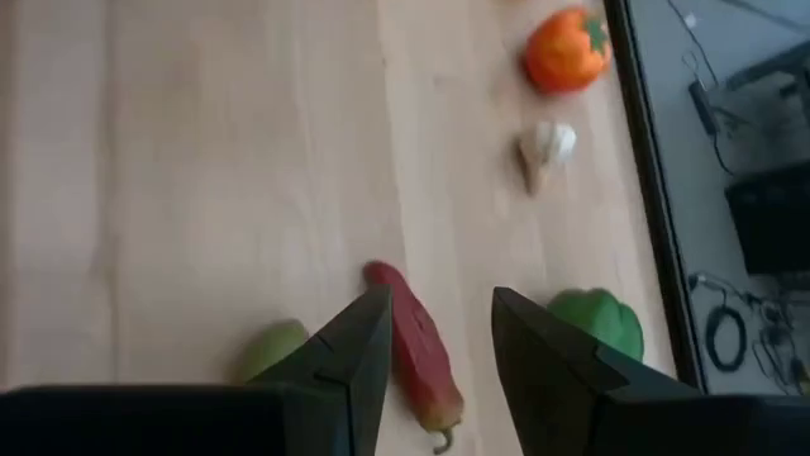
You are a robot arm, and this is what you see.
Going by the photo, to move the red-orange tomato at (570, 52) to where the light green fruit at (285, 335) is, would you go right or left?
left
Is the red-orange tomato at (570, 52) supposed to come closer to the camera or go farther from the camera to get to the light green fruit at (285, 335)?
closer
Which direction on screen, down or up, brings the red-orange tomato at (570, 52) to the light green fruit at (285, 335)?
down
